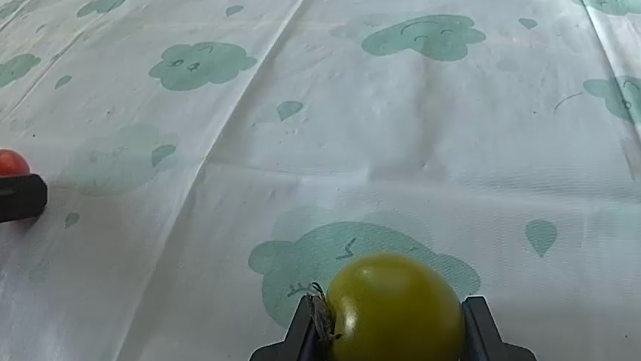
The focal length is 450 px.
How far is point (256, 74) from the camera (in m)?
0.21
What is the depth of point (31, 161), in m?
0.18
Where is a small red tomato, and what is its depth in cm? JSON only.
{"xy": [5, 160], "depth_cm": 14.0}
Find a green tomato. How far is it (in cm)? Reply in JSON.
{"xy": [397, 315], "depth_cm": 9.7}
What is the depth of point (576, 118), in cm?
18.5
